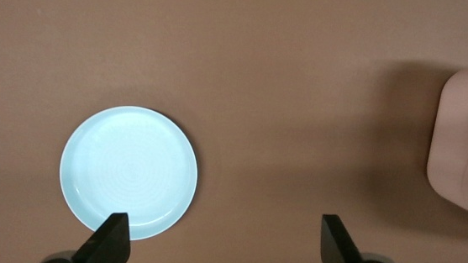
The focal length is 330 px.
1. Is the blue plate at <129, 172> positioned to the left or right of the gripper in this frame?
left
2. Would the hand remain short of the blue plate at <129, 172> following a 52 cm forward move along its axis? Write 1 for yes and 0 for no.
0
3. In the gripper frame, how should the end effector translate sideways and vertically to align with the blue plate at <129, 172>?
left: 15.4 cm, down: 5.3 cm
